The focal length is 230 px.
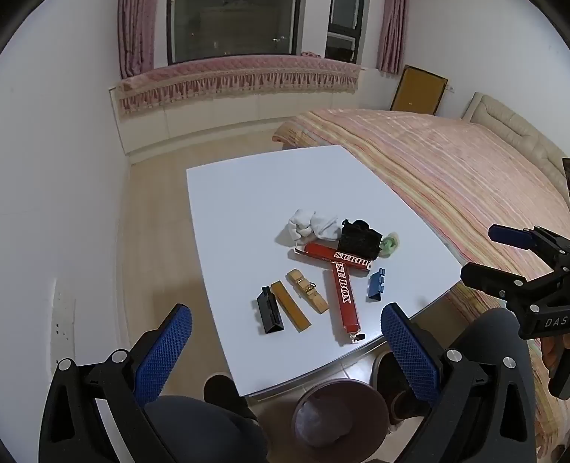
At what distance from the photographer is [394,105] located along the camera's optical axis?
97.92 inches

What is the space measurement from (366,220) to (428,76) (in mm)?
2877

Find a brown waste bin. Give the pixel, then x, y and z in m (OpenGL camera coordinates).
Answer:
[336,413], at (0.141, -0.499, -0.475)

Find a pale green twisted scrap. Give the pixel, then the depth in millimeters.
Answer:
(390,245), 277 millimeters

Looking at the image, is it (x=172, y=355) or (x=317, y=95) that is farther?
(x=317, y=95)

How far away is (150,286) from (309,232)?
750 millimetres

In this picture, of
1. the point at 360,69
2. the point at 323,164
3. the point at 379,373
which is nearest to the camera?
the point at 323,164

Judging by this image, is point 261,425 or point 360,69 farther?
point 360,69

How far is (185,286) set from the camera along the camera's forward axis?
0.77 metres

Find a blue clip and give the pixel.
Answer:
(377,286)

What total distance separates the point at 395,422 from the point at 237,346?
0.55m

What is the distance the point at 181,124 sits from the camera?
1.37 m

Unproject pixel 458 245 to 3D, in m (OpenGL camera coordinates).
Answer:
(0.425, -0.028, -0.444)

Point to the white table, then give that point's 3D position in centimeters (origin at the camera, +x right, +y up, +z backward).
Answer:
(247, 200), at (-5.7, 4.7, -34.4)

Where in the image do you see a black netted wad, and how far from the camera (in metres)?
(360, 237), 0.255 metres

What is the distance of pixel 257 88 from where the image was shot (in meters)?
1.43

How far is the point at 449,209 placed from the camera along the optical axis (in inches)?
20.14

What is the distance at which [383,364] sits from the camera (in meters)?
0.57

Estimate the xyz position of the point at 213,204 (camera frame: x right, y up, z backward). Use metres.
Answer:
(-0.108, 0.041, -0.333)

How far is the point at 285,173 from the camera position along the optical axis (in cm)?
40.2

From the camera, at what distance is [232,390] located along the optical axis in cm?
49.2

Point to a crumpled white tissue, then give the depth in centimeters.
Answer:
(310, 224), 27.5 centimeters

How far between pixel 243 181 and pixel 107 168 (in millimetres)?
1002
